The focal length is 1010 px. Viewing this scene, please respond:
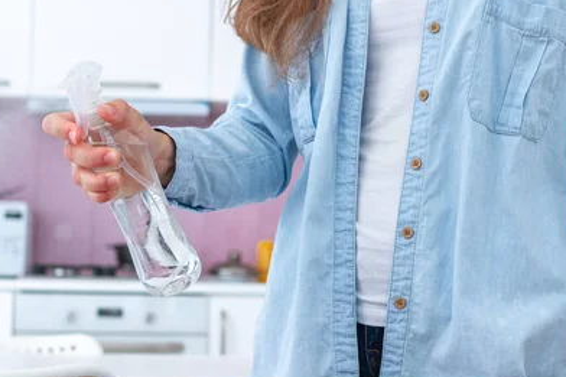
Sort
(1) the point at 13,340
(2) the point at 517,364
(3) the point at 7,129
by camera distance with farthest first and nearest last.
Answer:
(3) the point at 7,129, (1) the point at 13,340, (2) the point at 517,364

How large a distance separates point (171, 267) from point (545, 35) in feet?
1.38

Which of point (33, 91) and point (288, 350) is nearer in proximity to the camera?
point (288, 350)

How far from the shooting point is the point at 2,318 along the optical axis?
3318mm

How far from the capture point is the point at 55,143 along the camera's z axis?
13.2ft

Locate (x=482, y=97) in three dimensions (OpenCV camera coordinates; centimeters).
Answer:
(19, -9, 97)

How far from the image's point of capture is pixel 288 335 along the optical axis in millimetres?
1034

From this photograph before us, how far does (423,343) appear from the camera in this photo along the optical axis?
37.7 inches

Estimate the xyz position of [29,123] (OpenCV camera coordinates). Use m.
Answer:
(-1.01, -0.26, 3.98)

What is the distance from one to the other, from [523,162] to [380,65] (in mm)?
182

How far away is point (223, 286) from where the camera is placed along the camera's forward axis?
3333 mm

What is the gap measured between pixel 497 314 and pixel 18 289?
264 cm

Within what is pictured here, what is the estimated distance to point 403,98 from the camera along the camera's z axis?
1015 mm

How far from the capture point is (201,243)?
4.04 m

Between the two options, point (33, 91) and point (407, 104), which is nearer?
point (407, 104)

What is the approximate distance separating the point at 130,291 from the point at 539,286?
250 centimetres

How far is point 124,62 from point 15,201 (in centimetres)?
66

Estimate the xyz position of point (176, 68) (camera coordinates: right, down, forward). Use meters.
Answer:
(-0.39, -0.43, 3.65)

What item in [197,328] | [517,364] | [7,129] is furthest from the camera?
[7,129]

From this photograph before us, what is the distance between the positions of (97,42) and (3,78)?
14.2 inches

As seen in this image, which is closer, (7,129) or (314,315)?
(314,315)

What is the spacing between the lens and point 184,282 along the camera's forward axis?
0.97 meters

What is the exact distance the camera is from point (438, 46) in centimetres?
99
